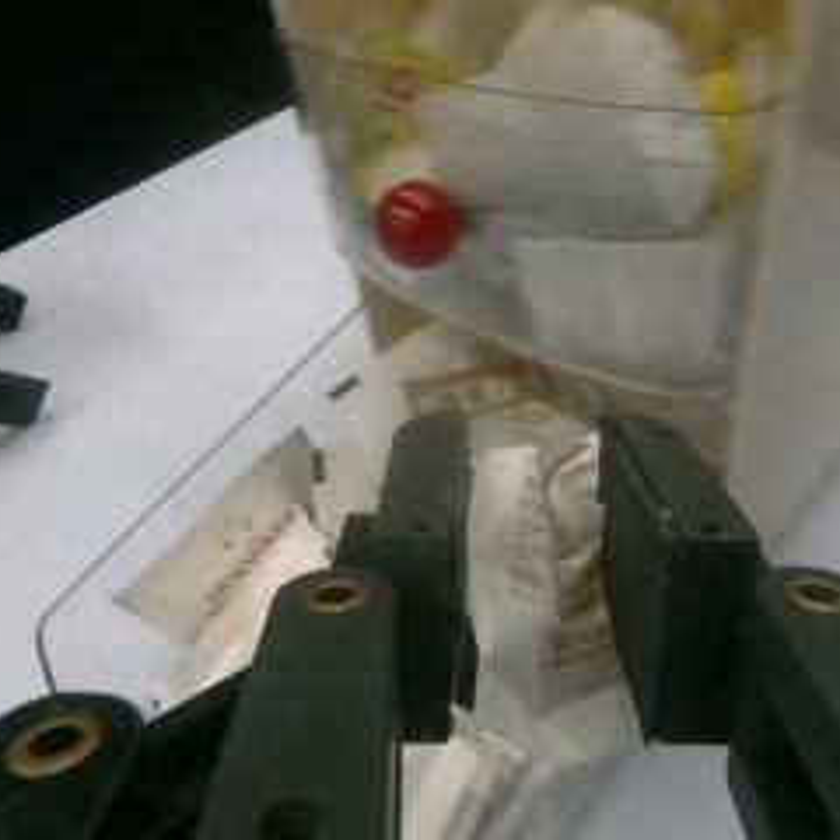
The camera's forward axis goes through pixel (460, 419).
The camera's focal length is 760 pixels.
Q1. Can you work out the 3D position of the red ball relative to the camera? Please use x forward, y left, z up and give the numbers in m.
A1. (0.145, 0.009, 0.038)

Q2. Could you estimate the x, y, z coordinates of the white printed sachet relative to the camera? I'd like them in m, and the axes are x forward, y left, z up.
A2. (0.091, -0.010, -0.017)

